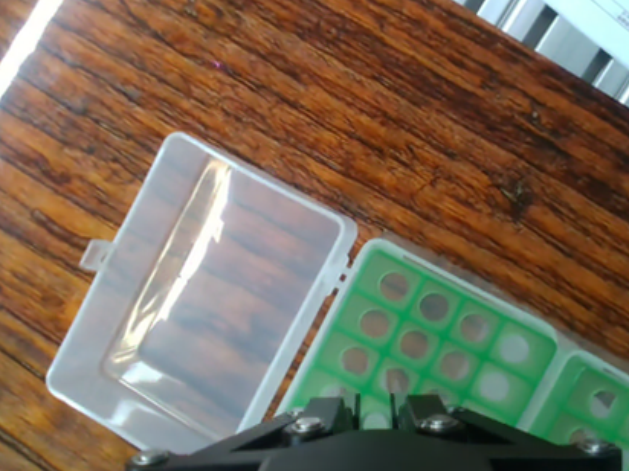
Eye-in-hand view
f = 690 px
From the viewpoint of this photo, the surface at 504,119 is 38.9 centimetres away.
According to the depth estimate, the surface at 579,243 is 38.9 centimetres from the camera.
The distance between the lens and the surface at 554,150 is 38.6 centimetres.
